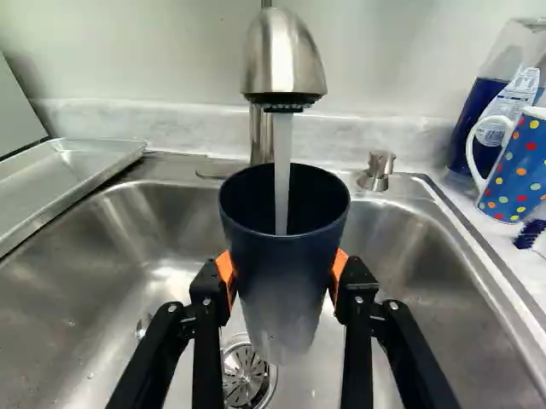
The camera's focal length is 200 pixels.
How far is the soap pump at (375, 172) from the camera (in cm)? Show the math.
Physical size ≈ 6.6 cm
Edges: (370, 190), (382, 151)
Size in the image = √((382 − 370)² + (190 − 151)²) = 41 px
Distance from the camera = focal length × physical size ÷ size in the image = 200 × 6.6 ÷ 41 = 32.2 cm
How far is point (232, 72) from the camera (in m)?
0.373
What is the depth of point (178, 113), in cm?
40.6
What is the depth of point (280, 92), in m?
0.104
